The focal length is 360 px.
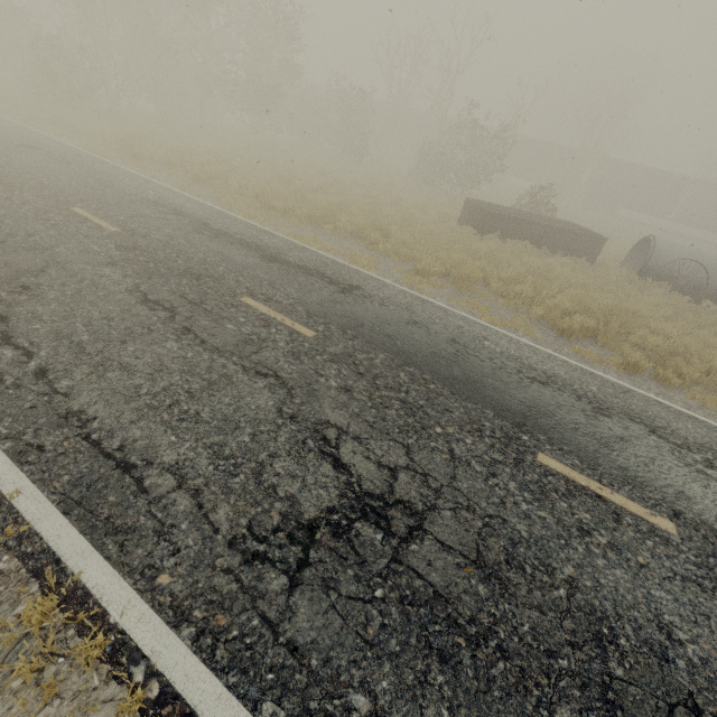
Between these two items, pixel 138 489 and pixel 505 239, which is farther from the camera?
pixel 505 239

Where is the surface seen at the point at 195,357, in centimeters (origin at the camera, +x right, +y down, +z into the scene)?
(-207, -1, 454)

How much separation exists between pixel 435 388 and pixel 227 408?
2.79 meters

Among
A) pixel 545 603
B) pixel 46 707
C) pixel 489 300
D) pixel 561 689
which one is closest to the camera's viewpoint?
pixel 46 707

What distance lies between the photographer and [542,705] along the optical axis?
7.95 feet

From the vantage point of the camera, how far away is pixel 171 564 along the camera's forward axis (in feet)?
8.77

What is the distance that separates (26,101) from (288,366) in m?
24.0

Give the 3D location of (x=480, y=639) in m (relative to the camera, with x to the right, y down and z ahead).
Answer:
(0.90, 2.09, 2.66)

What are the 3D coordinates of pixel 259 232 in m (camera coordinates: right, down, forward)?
(-2.59, -3.29, 9.37)

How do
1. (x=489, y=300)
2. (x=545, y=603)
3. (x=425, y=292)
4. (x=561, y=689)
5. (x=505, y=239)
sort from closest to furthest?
1. (x=561, y=689)
2. (x=545, y=603)
3. (x=425, y=292)
4. (x=489, y=300)
5. (x=505, y=239)

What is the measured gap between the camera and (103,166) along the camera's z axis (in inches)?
445

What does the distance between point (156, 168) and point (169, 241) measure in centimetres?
857

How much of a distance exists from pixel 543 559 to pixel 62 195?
36.8 feet

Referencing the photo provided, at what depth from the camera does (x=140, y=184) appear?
10.5 metres

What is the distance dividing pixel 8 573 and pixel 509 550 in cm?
392

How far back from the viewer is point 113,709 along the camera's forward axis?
2.11 m

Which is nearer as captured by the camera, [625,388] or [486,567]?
[486,567]

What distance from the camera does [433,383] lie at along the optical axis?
520 cm

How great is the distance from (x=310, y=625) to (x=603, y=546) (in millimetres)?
2922

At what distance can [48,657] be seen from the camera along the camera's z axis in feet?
7.33

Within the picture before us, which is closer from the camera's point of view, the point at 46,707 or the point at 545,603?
the point at 46,707

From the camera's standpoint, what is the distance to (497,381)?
18.6 ft
